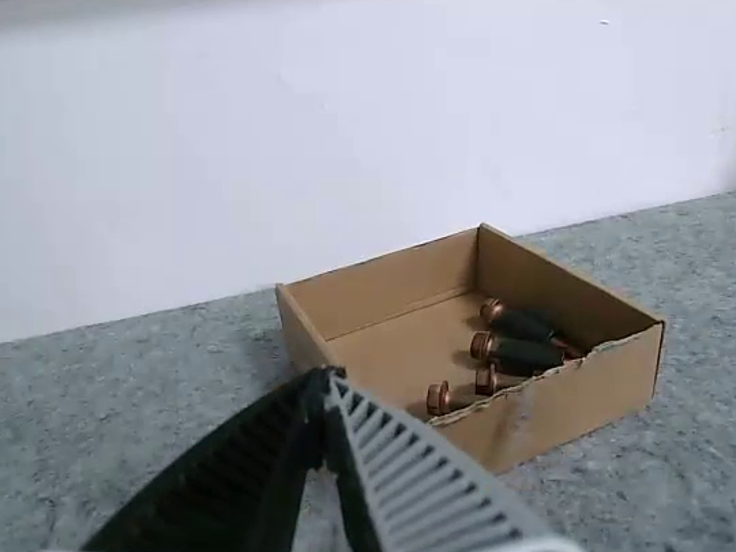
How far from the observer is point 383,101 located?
447 mm

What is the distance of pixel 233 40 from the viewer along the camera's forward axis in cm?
40.7

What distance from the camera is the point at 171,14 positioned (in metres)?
0.392

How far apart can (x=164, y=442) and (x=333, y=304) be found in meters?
0.128

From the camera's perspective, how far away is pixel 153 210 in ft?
1.445

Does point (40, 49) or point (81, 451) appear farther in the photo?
point (40, 49)

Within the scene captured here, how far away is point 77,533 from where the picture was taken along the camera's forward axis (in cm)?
28.1

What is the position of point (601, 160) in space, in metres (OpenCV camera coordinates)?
(0.192, -0.095, 0.510)

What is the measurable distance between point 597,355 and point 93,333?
0.350 m

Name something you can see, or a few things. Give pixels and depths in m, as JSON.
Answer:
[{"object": "cardboard box", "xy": [564, 397], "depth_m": 0.281}]

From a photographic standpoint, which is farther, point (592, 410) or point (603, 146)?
point (603, 146)

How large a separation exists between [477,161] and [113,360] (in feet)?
1.000

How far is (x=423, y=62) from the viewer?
0.442m

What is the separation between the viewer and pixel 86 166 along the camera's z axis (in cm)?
41.8

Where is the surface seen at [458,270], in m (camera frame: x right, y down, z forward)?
(0.062, -0.004, 0.423)

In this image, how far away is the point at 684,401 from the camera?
1.035 ft

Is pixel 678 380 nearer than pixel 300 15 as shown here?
Yes

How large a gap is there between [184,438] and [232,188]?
19.0 centimetres
